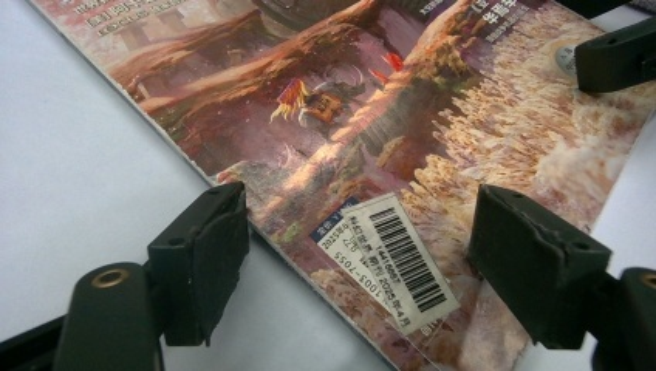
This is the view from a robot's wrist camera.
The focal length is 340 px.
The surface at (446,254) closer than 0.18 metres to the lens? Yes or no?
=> Yes
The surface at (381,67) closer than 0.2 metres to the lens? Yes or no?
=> Yes
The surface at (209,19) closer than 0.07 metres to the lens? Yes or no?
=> No
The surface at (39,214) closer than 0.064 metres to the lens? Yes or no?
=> No
